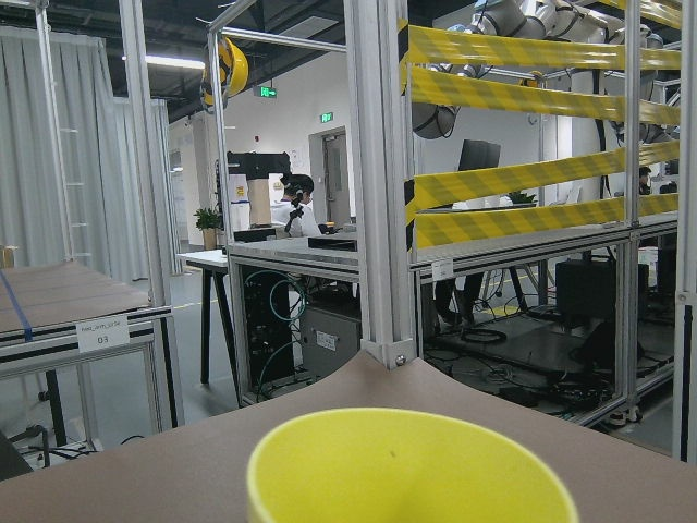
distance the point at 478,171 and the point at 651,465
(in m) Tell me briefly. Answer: Roughly 1.25m in a straight line.
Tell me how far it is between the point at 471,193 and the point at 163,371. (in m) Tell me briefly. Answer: Roughly 0.94m in a straight line.
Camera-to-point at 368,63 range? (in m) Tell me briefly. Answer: Somewhere near 0.38m.
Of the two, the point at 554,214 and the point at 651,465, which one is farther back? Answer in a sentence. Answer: The point at 554,214 sits farther back.
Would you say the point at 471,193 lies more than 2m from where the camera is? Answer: Nope.
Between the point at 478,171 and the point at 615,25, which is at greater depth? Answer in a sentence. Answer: The point at 615,25 is the farther one.
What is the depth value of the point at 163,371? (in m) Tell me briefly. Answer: About 0.92m.
